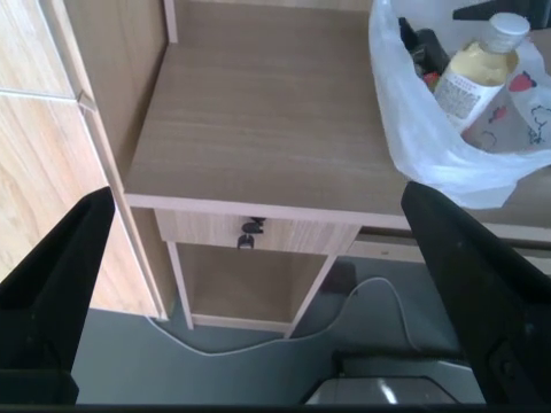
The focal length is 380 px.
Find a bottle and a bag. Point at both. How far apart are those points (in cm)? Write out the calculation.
Bottle: pixel (482, 63), depth ≈ 40.7 cm
Bag: pixel (524, 130), depth ≈ 43.1 cm
Difference in the image plane ≈ 9.2 cm
Depth difference = 43.1 - 40.7 = 2.4 cm
Total distance = sqrt(difference in the image plane^2 + depth difference^2) = sqrt(9.2^2 + 2.4^2) = 9.5 cm
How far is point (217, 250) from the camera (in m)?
1.046
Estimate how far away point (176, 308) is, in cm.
109.1
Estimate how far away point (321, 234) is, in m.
0.526
